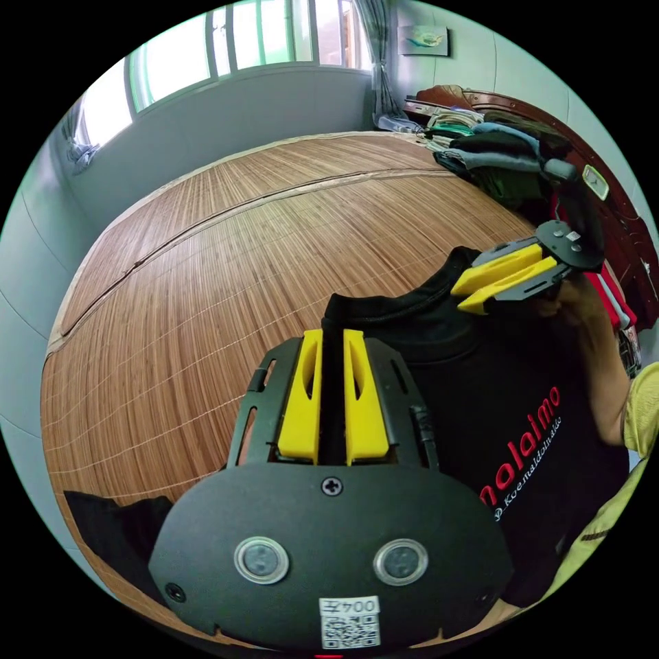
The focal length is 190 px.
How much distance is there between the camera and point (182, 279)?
0.983 ft

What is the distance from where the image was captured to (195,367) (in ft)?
0.747

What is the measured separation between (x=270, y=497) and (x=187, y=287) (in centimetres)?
37.3

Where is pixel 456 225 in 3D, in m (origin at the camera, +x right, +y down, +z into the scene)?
(0.299, -0.267, 0.366)

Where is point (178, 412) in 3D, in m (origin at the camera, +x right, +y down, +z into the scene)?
(-0.205, 0.101, 0.200)

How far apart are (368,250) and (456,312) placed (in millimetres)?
177

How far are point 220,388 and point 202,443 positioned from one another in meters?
0.076

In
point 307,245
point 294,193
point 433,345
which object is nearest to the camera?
point 433,345

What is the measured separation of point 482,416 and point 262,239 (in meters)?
0.459

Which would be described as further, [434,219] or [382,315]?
[434,219]

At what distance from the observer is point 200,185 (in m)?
0.574

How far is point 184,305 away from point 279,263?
182mm

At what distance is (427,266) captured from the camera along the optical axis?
0.301m

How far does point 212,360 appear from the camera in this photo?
0.761 ft

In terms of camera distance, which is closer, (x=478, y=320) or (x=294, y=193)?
(x=478, y=320)

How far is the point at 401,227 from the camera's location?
34.8 centimetres

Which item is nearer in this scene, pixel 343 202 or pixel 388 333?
pixel 388 333

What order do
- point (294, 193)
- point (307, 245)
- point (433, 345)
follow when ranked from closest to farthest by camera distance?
point (433, 345)
point (307, 245)
point (294, 193)

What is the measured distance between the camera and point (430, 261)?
1.003 feet

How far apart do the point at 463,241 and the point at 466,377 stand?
0.318 meters

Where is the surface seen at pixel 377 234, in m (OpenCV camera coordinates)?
(0.086, -0.194, 0.335)

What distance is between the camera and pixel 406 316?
24.2 centimetres

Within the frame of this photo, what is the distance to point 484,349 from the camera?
22.0cm
